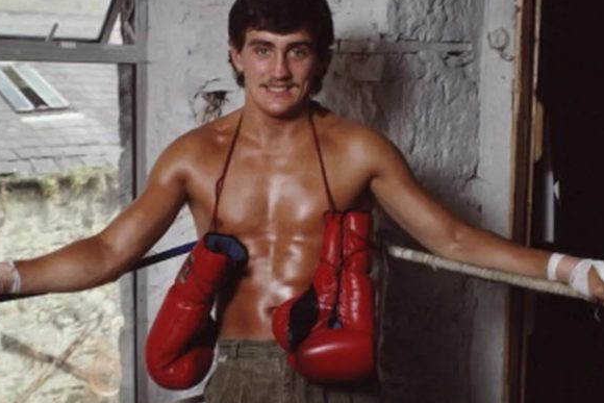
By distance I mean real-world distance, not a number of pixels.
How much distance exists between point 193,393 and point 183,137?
1716mm

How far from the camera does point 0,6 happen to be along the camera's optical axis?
336cm

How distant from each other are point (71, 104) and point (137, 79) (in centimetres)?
34

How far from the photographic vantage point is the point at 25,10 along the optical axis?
3433mm

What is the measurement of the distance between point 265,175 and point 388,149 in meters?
0.38

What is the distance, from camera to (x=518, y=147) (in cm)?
335

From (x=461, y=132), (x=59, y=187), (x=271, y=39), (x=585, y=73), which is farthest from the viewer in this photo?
(x=585, y=73)

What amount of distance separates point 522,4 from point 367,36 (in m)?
0.68

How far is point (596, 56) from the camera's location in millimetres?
6395

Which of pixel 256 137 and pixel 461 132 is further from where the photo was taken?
pixel 461 132

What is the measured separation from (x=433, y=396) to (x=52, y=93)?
221 cm

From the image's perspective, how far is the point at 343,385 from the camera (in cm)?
242

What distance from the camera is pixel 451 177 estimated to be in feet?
11.1

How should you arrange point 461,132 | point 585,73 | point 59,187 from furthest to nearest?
point 585,73
point 59,187
point 461,132

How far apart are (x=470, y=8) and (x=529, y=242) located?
0.99 metres

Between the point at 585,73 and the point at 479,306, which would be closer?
the point at 479,306

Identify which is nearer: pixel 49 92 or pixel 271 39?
pixel 271 39

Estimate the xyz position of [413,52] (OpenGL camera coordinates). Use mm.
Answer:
(423, 565, -3135)

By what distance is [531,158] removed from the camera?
342cm

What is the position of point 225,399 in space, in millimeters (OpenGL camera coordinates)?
(-224, -577, -2414)

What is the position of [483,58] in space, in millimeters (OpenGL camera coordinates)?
(746, 587, -3414)

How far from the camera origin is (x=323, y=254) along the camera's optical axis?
2283 mm

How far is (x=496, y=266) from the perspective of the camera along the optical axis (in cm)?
234
